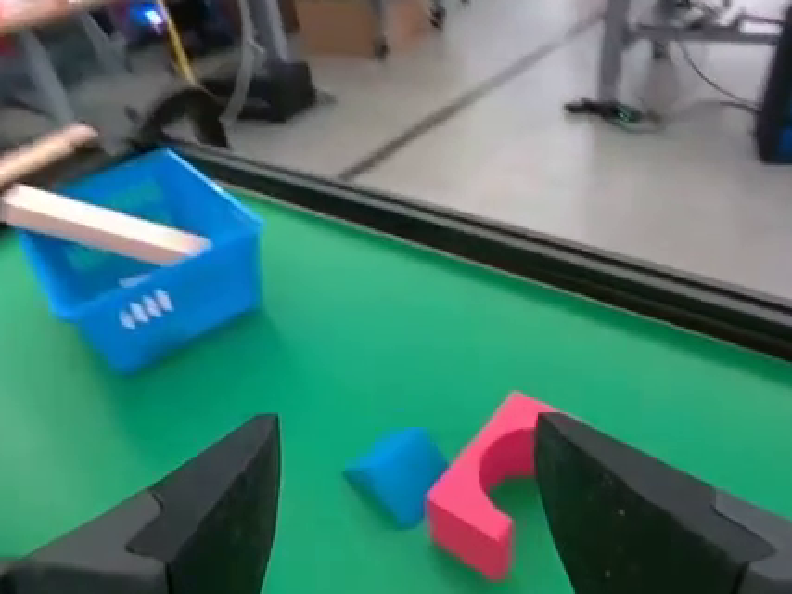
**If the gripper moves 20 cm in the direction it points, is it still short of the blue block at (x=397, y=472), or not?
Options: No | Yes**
No

